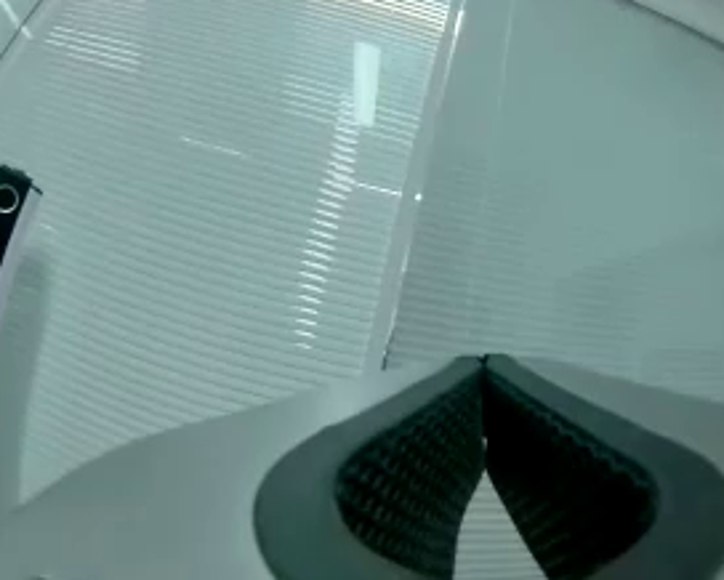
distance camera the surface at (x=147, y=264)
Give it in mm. 812
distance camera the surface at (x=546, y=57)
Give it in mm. 878
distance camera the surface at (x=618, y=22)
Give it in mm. 892
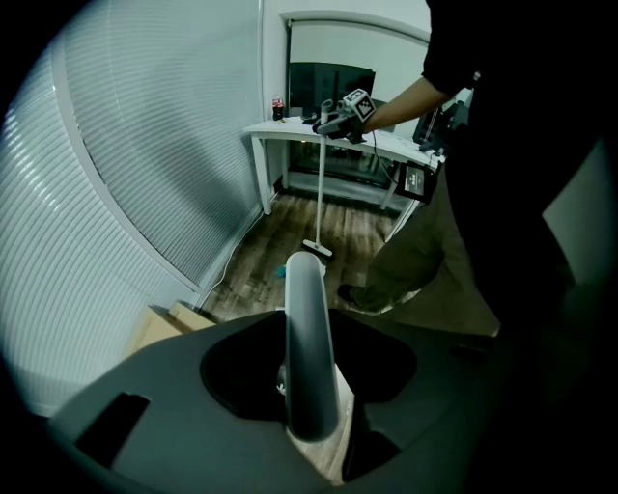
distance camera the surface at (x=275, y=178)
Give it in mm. 1405
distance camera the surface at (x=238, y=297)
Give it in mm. 816
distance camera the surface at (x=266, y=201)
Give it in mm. 1170
